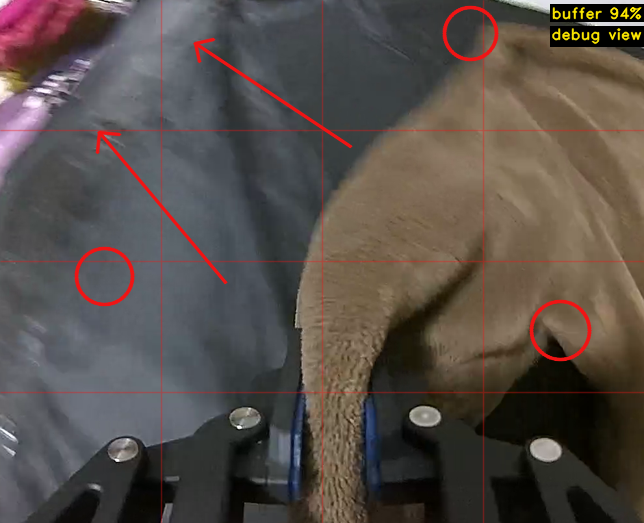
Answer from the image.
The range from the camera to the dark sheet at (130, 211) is nineteen centimetres.
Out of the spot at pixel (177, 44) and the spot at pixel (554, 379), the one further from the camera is the spot at pixel (177, 44).
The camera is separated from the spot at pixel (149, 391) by fifteen centimetres.
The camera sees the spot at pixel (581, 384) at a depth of fifteen centimetres.
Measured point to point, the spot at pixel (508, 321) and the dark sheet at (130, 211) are nineteen centimetres apart.
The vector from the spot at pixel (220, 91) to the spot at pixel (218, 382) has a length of nineteen centimetres.
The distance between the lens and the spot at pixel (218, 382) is fifteen centimetres.
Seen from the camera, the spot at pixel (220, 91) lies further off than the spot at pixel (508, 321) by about ten centimetres.
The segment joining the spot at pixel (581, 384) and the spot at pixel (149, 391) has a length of nineteen centimetres.
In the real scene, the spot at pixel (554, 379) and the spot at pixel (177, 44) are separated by thirty-five centimetres, point to point.
